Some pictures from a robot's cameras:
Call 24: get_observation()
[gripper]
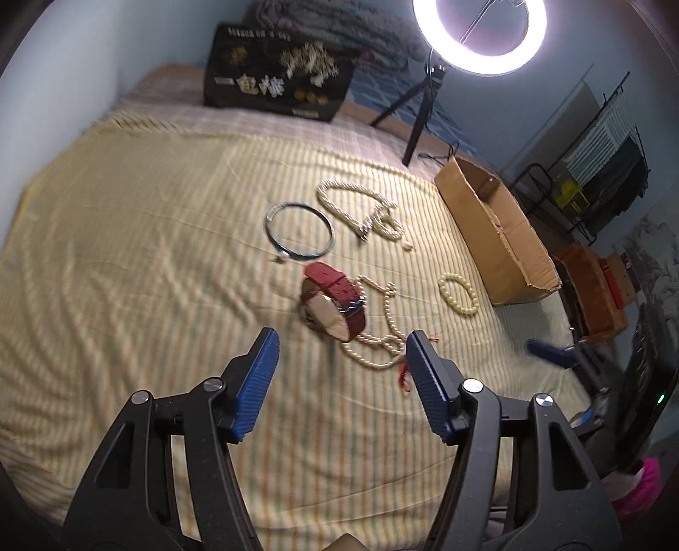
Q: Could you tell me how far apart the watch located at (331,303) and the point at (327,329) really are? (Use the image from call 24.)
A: 34 millimeters
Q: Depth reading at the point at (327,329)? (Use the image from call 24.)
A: 200 millimeters
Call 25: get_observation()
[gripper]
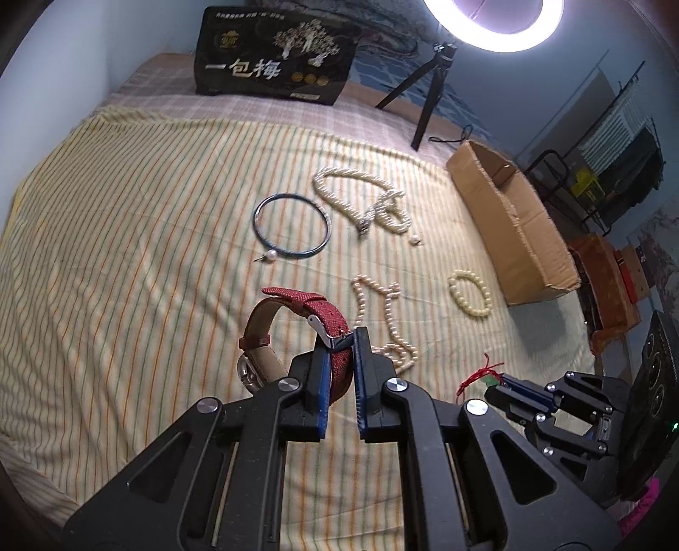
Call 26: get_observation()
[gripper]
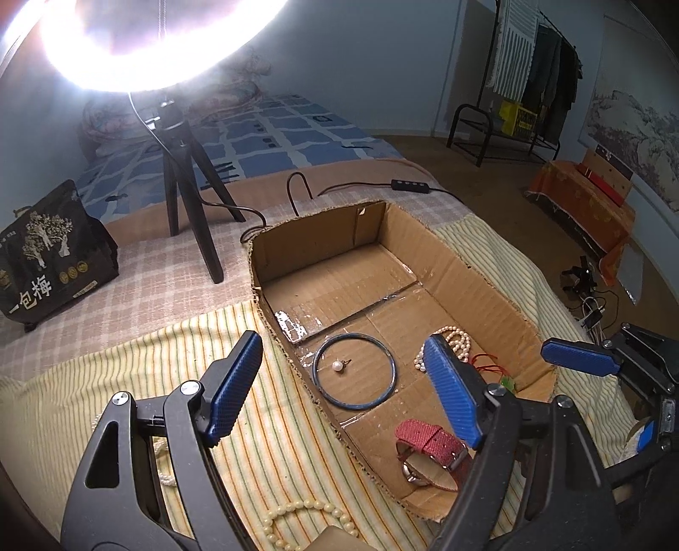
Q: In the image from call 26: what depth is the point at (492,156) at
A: 1706 millimeters
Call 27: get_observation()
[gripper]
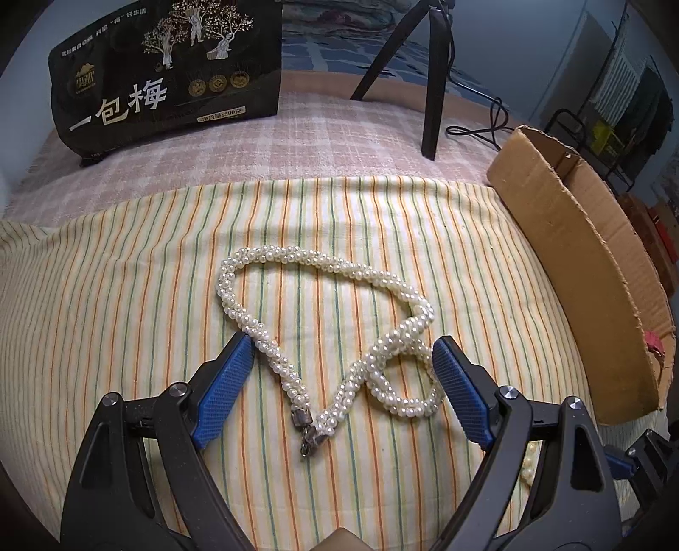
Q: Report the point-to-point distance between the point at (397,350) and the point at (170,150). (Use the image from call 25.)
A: 299 millimeters
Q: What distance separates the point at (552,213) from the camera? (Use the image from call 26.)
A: 1160 millimeters
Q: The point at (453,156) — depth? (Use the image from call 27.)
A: 228 millimeters
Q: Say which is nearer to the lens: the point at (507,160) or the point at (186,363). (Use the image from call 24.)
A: the point at (186,363)
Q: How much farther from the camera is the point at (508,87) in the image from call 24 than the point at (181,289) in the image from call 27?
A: 1143 millimeters
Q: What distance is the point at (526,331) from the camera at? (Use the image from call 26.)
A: 182 millimeters
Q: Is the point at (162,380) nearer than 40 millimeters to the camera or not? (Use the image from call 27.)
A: no
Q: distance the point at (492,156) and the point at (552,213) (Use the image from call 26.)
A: 791 millimeters
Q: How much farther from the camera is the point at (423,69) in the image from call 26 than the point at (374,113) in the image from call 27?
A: 1127 millimeters
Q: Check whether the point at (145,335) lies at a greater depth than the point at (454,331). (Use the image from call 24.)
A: no
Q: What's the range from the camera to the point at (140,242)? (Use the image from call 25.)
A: 167 millimeters
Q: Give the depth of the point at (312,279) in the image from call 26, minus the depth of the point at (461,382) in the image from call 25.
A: 63 millimeters
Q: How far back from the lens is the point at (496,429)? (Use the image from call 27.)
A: 56 millimeters
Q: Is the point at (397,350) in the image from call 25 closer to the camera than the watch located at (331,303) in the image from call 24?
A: no
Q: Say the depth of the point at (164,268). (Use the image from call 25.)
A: 168 millimeters
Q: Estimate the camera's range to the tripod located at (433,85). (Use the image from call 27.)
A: 187 millimeters
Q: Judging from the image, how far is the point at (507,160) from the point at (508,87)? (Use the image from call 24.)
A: 709 millimeters
